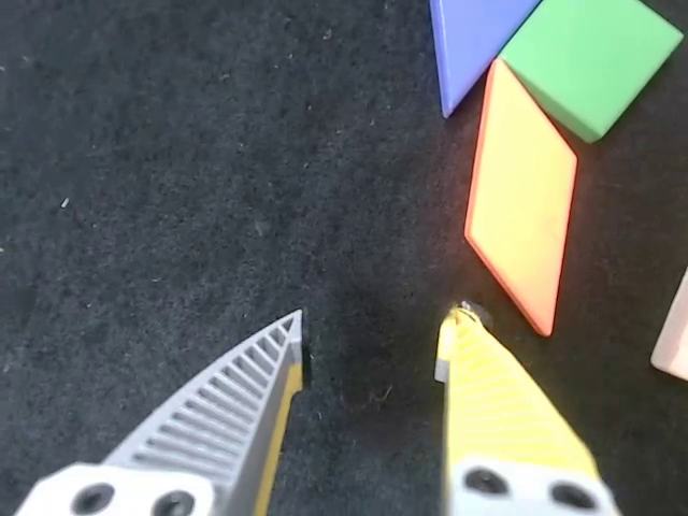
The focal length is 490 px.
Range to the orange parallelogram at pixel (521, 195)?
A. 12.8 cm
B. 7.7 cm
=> A.
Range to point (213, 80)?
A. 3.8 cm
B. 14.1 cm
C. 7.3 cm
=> B.
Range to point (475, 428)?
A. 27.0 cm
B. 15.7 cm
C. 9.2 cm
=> C.
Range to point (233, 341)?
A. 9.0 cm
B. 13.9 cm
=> B.
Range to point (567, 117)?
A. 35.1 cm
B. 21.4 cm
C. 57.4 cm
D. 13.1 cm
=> D.
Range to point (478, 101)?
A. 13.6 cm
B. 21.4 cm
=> A.
